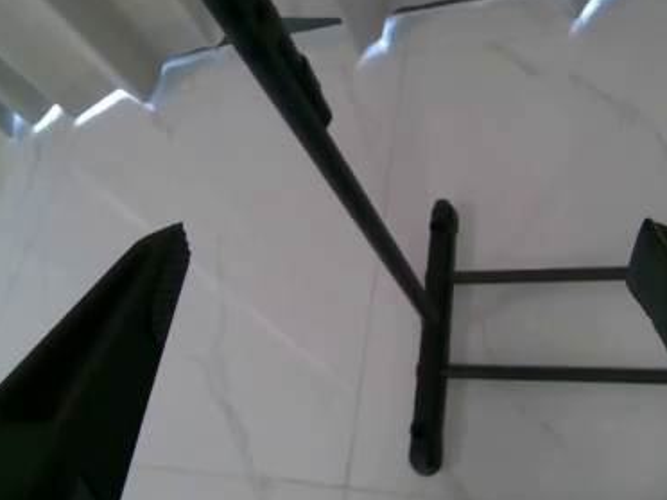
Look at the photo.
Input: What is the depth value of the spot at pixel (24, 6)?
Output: 3.7 feet.
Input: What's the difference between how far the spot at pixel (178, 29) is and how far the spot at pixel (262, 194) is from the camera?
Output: 0.6 feet.
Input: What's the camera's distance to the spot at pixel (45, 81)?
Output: 4.2 feet.
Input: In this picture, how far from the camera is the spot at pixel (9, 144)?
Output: 4.5 feet.
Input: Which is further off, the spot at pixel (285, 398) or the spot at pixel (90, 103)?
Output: The spot at pixel (90, 103).
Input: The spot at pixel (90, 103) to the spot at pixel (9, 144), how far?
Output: 0.8 feet.
